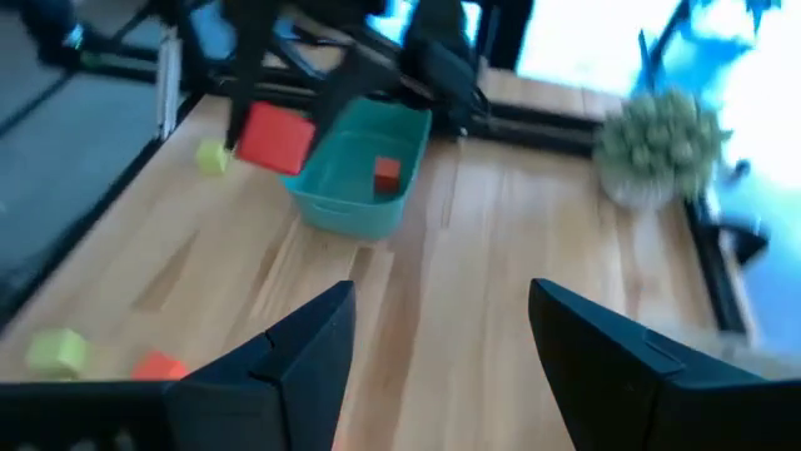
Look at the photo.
- Is the claim 'the red block located at x=277, y=133 is nearer the camera than the orange block located at x=157, y=368' true? Return JSON.
- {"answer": "yes"}
- Assuming identical actual sizes, which would cover fewer pixels: the green block located at x=56, y=351 or the red block located at x=277, y=133? Return JSON.
- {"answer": "the green block"}
- If image x increased to the left instead, would the x of the red block located at x=277, y=133 minus the x of the green block located at x=56, y=351 be negative or positive? Return JSON.
- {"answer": "negative"}
- Which vertical rule-of-thirds line is the green block located at x=56, y=351 nearer to: right or left? Return JSON.
- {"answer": "left"}
- Does the orange block located at x=157, y=368 appear somewhere other than left of the photo's centre? Return JSON.
- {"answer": "no"}
